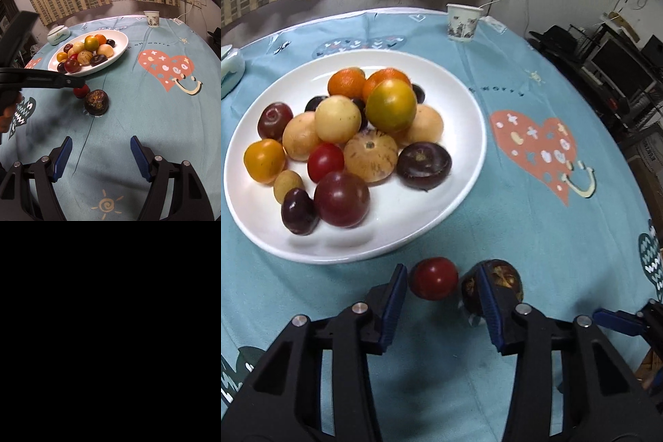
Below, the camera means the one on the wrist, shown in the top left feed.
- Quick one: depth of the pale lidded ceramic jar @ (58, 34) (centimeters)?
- 39.6 cm
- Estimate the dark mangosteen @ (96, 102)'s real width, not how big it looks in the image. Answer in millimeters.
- 43 mm
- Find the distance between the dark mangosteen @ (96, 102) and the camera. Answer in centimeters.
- 17.3 cm
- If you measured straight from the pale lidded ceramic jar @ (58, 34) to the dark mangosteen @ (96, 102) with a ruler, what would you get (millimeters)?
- 489 mm
